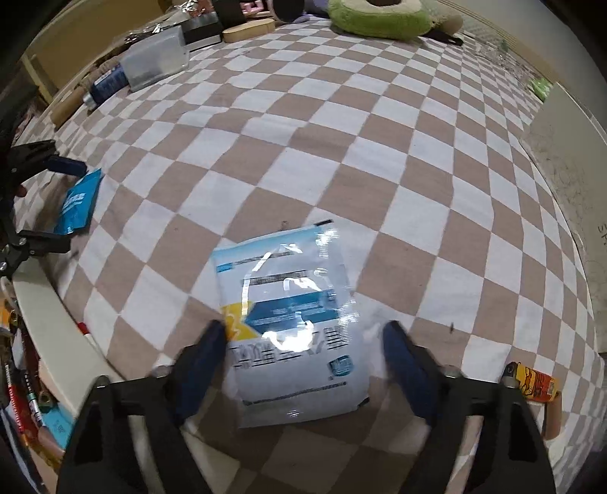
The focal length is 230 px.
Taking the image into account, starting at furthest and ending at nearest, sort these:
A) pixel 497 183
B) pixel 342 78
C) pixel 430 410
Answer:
pixel 342 78
pixel 497 183
pixel 430 410

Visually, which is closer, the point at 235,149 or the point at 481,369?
the point at 481,369

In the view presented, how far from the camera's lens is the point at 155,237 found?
5.06 inches

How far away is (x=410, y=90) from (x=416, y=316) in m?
0.228

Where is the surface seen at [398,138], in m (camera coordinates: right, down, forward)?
(0.072, -0.095, 0.154)

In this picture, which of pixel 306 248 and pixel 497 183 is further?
pixel 497 183

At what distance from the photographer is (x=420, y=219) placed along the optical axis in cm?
13.1

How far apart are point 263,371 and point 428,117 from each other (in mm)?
238

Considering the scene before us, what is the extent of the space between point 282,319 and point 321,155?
0.108 metres

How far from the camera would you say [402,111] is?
0.168 metres

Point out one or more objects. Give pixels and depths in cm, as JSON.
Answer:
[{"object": "white sachet", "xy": [292, 323], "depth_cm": 10.6}]

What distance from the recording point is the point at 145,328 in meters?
0.109

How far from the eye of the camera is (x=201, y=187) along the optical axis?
0.140 meters

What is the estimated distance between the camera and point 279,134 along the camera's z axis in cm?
15.5

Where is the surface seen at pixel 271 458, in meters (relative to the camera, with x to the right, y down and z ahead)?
(-0.018, 0.102, 0.088)

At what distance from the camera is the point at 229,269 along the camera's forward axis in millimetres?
116

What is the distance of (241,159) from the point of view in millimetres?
147

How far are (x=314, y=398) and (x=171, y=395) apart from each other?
0.063 meters
